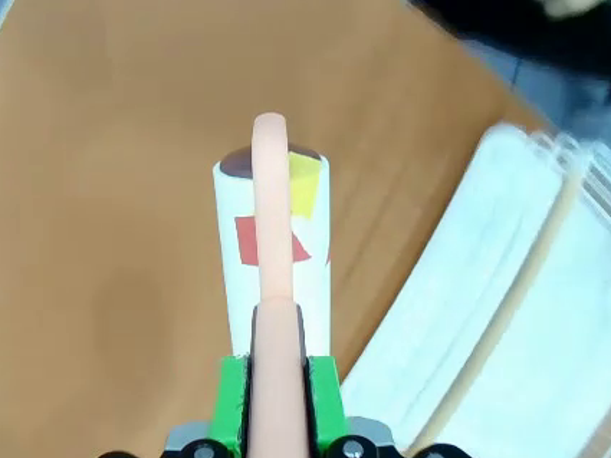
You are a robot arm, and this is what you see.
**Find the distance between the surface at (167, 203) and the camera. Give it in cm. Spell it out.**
Thirty-nine centimetres.

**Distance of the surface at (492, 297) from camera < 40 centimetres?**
No.

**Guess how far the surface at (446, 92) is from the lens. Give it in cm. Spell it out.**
Forty-four centimetres.

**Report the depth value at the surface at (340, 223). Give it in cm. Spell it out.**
Forty-four centimetres.

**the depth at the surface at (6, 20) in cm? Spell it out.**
Thirty-one centimetres.

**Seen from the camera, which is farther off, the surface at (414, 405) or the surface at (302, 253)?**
The surface at (414, 405).

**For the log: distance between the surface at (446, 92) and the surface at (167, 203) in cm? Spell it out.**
Twenty-six centimetres.

